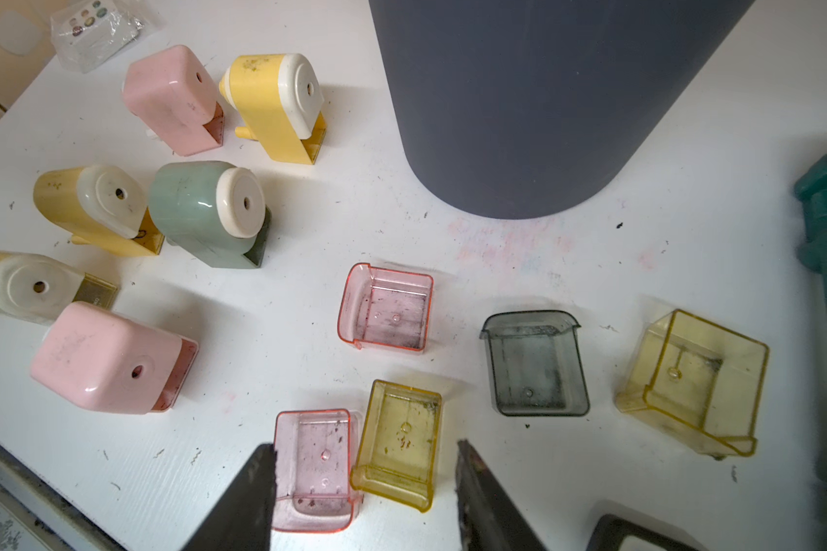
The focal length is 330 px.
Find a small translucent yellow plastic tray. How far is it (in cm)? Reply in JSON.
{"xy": [398, 439], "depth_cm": 22.1}
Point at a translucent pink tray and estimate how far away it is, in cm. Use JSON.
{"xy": [313, 465], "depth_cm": 23.0}
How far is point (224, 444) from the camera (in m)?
0.249
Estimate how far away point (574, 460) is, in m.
0.199
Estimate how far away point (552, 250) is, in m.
0.247
